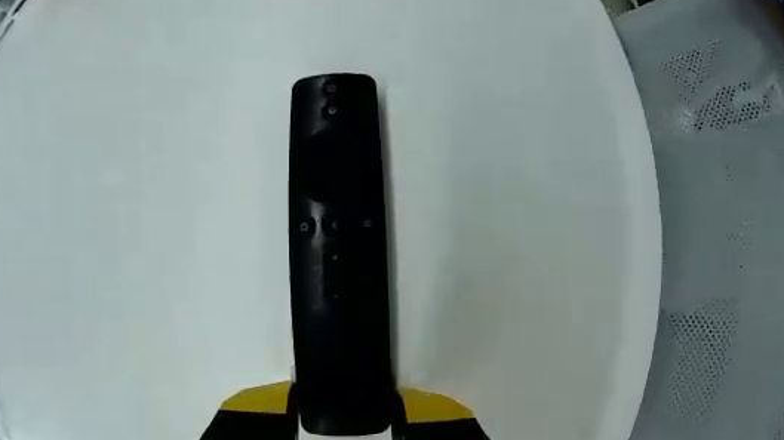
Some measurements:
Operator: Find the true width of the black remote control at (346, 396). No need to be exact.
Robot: 3 centimeters
